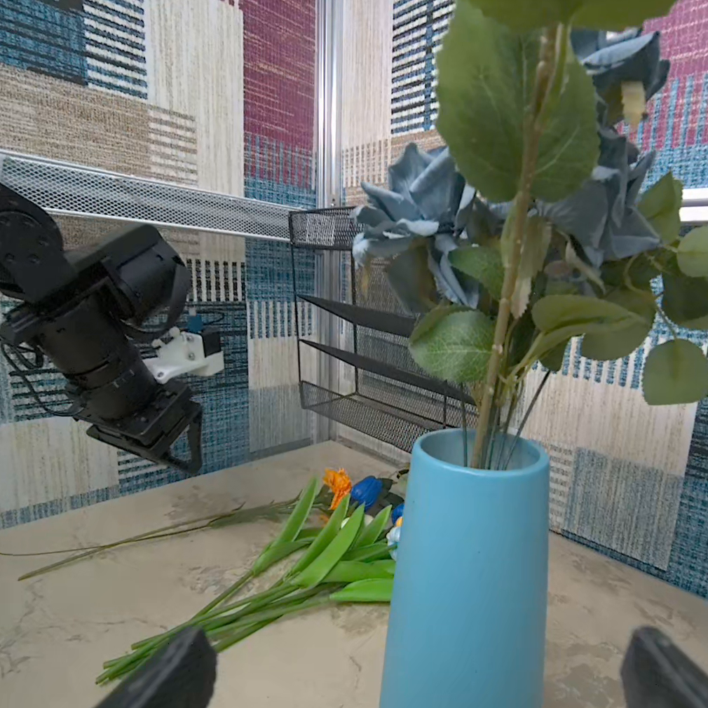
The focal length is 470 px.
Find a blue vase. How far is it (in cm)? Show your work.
Pixel: (460, 695)
Edge pixels: (389, 620), (545, 629)
Apparent size = sqrt((545 - 389)^2 + (629 - 620)^2) = 156 px
Actual size: about 8.1 cm
Distance = focal length * actual size / apparent size = 470 * 8.1 / 156 = 24.4 cm
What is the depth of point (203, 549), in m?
0.541
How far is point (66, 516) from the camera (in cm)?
59.2
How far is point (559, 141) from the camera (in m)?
0.173
